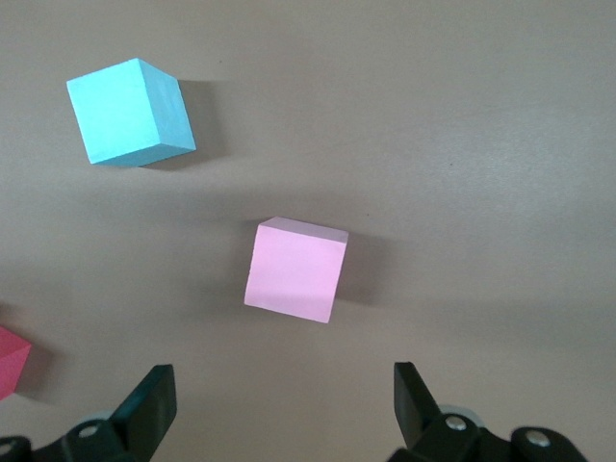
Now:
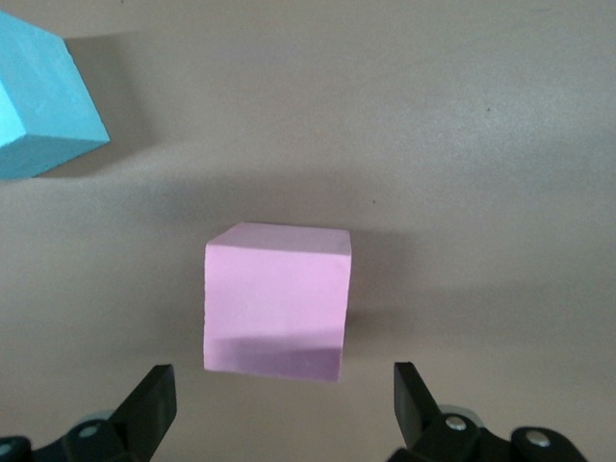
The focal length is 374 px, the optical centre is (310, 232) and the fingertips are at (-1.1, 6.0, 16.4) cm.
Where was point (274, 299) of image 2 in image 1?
[294, 265]
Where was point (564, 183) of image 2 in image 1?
[496, 219]
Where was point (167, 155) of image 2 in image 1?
[233, 164]
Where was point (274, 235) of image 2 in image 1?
[299, 226]
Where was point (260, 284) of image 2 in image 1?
[287, 254]
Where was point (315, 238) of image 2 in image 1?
[325, 232]
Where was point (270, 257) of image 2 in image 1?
[297, 238]
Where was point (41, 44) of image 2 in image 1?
[168, 85]
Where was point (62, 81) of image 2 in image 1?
[175, 108]
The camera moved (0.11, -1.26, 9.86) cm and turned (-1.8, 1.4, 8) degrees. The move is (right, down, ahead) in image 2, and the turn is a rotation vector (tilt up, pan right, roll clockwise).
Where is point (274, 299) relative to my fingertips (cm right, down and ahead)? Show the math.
Match in image 1: (294, 265)
Lens distortion: small
Without the rotation = (294, 265) rotated by (1.8, -1.4, -8) degrees = (289, 256)
Disparity in y = 256 − 299 = -43 px
Pixels from centre = 256 − 232 = 24 px
Depth = (focal length × move down − pixels from centre × move ahead) ÷ disparity = (374 × (-1.26) − 24 × 9.86) ÷ (-43) = (-471.24 − 236.64) ÷ (-43) = -707.88 ÷ (-43) = 16.5 cm
Right of the camera = (x − centre x) × depth ÷ focal length = (274 − 310) × 16.5 ÷ 374 = -1.6 cm
Down from the camera = (y − centre y) × depth ÷ focal length = (299 − 232) × 16.5 ÷ 374 = 3.0 cm
From the fingertips = (right, down, depth) − fingertips = (-1.6, 3.0, 16.5) − (-1.1, 6.0, 16.4) = (-0.5, -3.0, 0.1) cm
Is that point where the fingertips would close? no
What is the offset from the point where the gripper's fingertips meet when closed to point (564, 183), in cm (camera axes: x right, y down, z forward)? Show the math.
Match in image 1: (496, 219)
Lens distortion: small
Without the rotation = (496, 219) rotated by (1.8, -1.4, -8) degrees = (481, 183)
Disparity in x = 481 − 564 = -83 px
Pixels from centre = 481 − 310 = 171 px
Depth = (focal length × move right − pixels from centre × move ahead) ÷ disparity = (374 × 0.11 − 171 × 9.86) ÷ (-83) = (41.14 − 1686.06) ÷ (-83) = -1644.92 ÷ (-83) = 19.8 cm
Right of the camera ≈ 13.6 cm
Down from the camera ≈ -2.7 cm
From the fingertips = (right, down, depth) − fingertips = (13.6, -2.7, 19.8) − (-1.1, 6.0, 16.4) = (14.7, -8.7, 3.4) cm
Is that point where the fingertips would close? no
